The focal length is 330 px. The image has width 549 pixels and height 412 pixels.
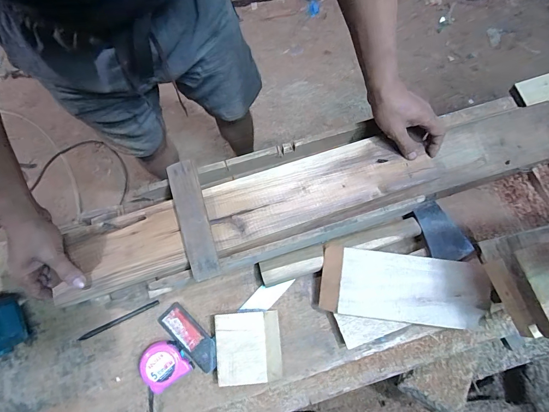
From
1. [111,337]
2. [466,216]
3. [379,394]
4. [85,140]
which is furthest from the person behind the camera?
[85,140]

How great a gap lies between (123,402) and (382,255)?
0.47m

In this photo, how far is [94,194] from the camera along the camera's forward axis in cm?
127.6

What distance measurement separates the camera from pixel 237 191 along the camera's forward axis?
53.0 centimetres

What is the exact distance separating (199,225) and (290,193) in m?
0.15

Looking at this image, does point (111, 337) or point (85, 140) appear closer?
point (111, 337)

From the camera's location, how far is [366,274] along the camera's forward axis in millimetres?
523

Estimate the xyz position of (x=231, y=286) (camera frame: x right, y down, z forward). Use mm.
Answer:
(-75, 142, 578)

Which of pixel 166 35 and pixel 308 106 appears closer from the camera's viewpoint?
pixel 166 35

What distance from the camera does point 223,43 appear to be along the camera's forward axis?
1.947 feet

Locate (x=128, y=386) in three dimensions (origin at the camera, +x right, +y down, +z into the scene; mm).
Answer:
(-235, 290, 523)

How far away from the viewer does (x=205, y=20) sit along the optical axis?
1.755ft

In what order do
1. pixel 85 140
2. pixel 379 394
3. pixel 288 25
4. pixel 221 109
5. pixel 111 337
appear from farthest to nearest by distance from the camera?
pixel 288 25, pixel 85 140, pixel 379 394, pixel 221 109, pixel 111 337

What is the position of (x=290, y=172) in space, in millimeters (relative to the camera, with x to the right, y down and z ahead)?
(28, -56, 549)

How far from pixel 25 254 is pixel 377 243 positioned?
1.746 feet

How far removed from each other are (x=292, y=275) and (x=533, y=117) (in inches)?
21.54

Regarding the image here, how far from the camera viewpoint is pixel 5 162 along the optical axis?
41.2cm

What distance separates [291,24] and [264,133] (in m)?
0.57

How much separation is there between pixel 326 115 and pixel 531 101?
824 millimetres

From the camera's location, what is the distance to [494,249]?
0.57 metres

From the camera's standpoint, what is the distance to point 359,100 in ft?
4.62

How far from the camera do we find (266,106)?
137.5 cm
